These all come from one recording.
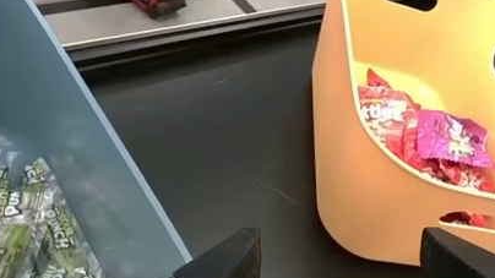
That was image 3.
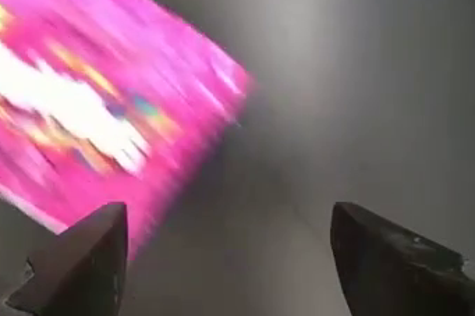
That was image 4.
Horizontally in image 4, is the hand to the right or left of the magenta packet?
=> right
